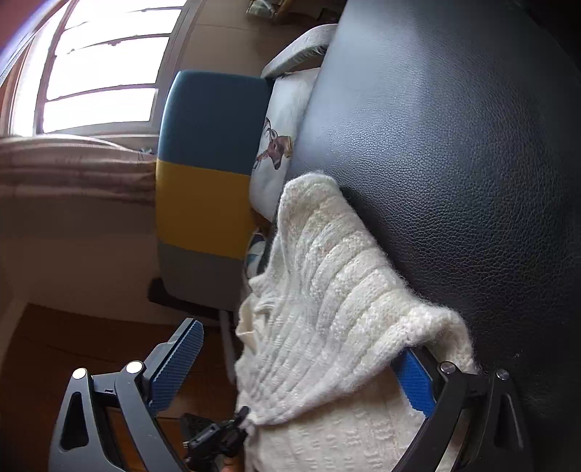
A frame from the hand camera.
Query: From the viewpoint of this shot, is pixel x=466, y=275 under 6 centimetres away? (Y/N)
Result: N
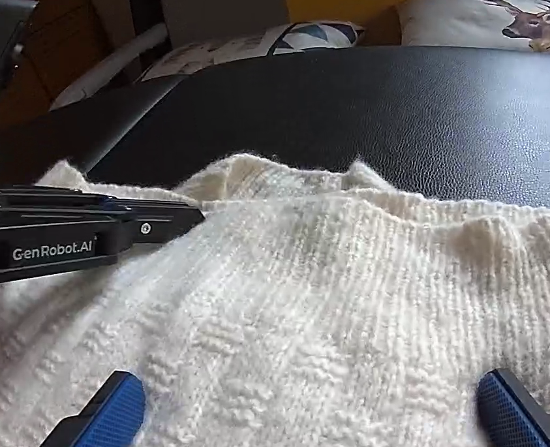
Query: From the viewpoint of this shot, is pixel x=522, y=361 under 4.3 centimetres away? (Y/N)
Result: N
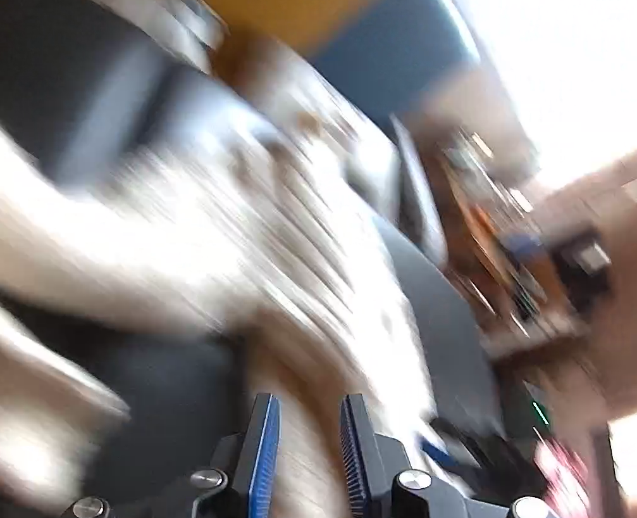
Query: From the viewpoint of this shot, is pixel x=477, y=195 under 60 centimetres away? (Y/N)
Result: N
